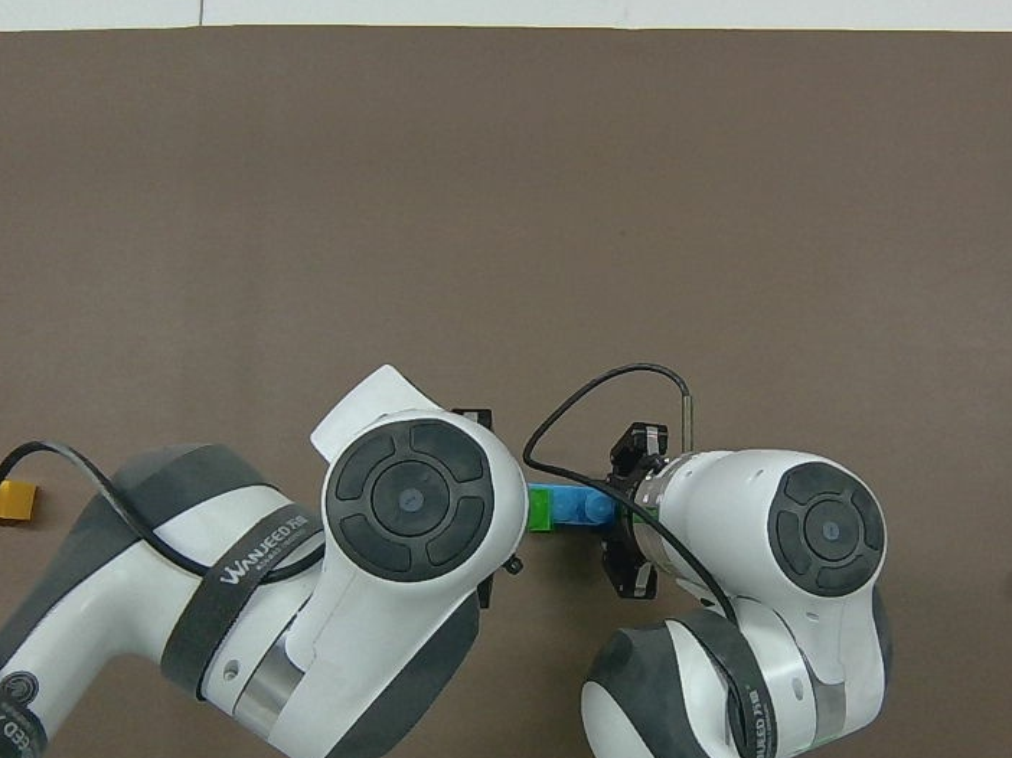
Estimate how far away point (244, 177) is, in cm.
88.3
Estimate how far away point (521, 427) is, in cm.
86.2
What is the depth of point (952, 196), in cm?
88.4
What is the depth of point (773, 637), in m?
0.544
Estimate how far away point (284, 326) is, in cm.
87.5
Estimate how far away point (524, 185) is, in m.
0.887
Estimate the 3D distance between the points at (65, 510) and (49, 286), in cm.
20.2
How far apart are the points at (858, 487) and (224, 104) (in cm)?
68.7
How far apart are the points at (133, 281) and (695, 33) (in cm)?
55.0
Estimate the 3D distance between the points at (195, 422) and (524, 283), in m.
0.309
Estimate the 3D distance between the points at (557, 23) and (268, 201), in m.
0.306
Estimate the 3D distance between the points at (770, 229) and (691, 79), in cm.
15.5
